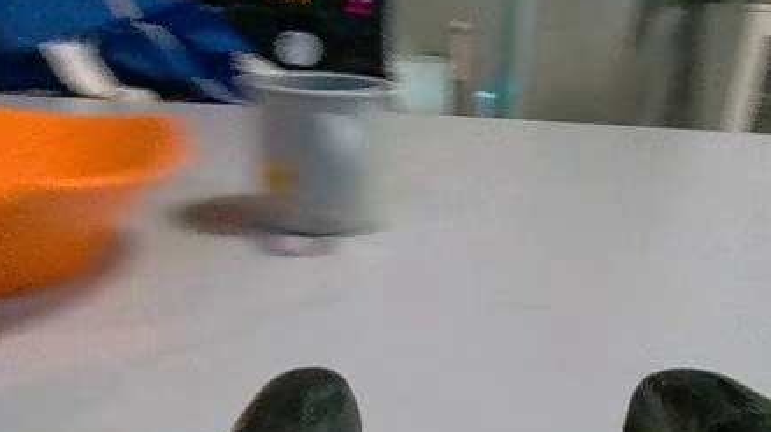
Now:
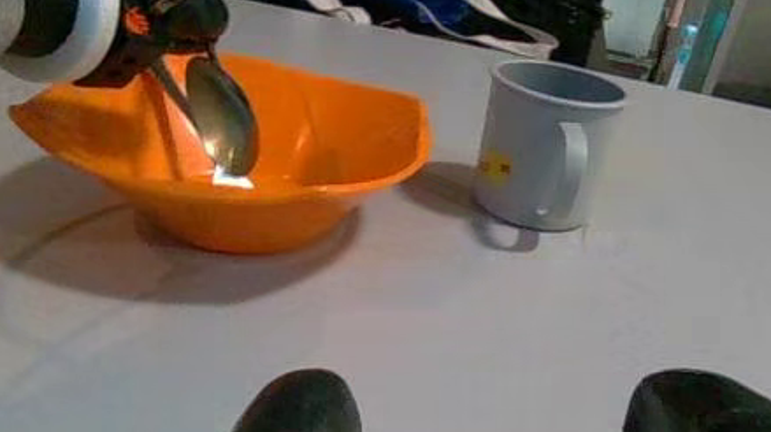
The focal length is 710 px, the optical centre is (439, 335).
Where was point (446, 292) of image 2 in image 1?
[236, 301]
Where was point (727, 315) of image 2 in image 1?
[539, 275]
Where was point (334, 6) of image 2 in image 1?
[109, 90]
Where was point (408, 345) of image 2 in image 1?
[190, 355]
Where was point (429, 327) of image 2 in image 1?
[216, 335]
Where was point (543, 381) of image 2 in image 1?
[350, 362]
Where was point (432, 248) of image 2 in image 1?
[218, 266]
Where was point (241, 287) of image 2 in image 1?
out of view
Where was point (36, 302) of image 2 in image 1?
out of view
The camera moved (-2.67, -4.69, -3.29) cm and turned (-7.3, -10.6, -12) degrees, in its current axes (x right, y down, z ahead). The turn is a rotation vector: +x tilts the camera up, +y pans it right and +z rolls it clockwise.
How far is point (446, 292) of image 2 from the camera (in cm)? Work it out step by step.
Same point in image 1: (236, 301)
Lens distortion: small
Corrected for the turn = (236, 301) rotated by (7.3, 10.6, 12) degrees = (390, 185)
Disparity in y = 185 − 292 = -107 px
Pixels from centre = 185 − 335 = -150 px
Depth = (focal length × move down − pixels from centre × move ahead) / disparity = (710 × (-4.69) − (-150) × (-3.29)) / (-107) = (-3329.9 − 493.5) / (-107) = -3823.4 / (-107) = 35.7 cm
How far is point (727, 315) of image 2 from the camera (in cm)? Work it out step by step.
Same point in image 1: (539, 275)
Lens distortion: small
Corrected for the turn = (539, 275) rotated by (7.3, 10.6, 12) degrees = (702, 216)
Disparity in y = 216 − 315 = -99 px
Pixels from centre = 216 − 335 = -119 px
Depth = (focal length × move down − pixels from centre × move ahead) / disparity = (710 × (-4.69) − (-119) × (-3.29)) / (-99) = (-3329.9 − 391.51) / (-99) = -3721.41 / (-99) = 37.6 cm
